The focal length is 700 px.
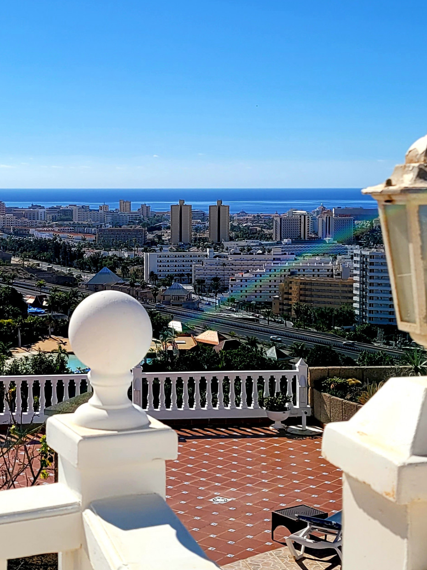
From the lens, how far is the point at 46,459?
465 centimetres

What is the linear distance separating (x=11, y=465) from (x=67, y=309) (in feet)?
40.8

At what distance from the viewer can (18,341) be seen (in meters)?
14.6

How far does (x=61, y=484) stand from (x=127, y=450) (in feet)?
0.68

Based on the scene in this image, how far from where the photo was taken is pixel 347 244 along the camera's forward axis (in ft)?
65.3

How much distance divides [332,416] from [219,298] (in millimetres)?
12318

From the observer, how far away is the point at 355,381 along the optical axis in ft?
32.6

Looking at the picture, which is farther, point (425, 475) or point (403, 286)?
point (403, 286)

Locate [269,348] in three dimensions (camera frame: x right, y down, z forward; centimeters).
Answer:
(104, 120, 1359)

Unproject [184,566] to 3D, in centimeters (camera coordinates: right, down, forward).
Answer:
(-5, 43, 111)

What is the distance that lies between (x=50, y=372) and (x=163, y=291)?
11.4 meters

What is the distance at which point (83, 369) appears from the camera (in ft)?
35.5

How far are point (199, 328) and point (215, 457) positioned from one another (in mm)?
7811

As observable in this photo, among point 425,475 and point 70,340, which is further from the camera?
point 70,340

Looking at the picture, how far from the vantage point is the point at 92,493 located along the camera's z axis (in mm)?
1359

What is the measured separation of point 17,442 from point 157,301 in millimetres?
16788

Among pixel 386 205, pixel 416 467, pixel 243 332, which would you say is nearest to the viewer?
pixel 416 467

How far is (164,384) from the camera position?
996cm

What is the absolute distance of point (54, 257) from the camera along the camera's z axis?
33.0m

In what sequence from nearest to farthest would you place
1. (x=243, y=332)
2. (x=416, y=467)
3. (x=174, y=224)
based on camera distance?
(x=416, y=467)
(x=243, y=332)
(x=174, y=224)

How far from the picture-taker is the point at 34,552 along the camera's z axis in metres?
1.34

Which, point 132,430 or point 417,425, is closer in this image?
point 417,425

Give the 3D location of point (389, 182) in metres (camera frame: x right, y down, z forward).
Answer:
(0.30, -0.18, 1.22)
